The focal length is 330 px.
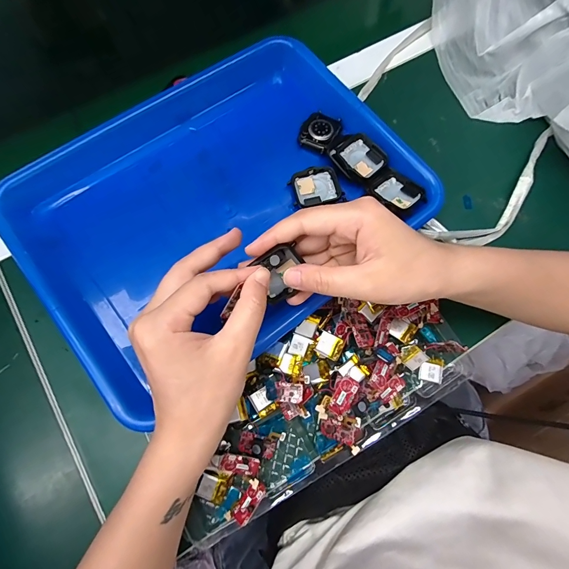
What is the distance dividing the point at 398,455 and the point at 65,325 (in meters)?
0.340

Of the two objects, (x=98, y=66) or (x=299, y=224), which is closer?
(x=299, y=224)

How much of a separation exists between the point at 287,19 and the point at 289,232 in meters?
2.109

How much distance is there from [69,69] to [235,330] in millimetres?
1103

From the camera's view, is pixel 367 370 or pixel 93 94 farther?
pixel 93 94

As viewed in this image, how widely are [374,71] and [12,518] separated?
553mm

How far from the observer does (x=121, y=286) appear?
0.933 ft

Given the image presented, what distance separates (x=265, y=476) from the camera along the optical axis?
26.4 cm

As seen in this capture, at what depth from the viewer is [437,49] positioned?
38.8 cm

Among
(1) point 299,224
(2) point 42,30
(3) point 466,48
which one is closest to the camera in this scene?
(1) point 299,224

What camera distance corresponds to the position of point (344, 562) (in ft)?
0.881

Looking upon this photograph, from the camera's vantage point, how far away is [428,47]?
15.30 inches

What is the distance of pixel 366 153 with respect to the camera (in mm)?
318

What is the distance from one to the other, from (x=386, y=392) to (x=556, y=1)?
0.395 metres

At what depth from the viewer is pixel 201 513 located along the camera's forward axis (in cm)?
25.2

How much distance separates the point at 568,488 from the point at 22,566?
1.326 ft

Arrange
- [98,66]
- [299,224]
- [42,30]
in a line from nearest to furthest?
[299,224], [42,30], [98,66]

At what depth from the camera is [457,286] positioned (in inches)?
8.75

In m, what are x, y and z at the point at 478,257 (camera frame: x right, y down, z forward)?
(0.135, -0.019, 0.231)

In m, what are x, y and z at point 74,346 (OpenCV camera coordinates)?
(-0.157, 0.047, 0.247)

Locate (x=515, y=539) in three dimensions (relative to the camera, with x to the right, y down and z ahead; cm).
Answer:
(15.0, 16.6, 21.5)

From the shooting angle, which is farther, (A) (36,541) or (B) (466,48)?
(B) (466,48)

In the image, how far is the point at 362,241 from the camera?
21.2 centimetres
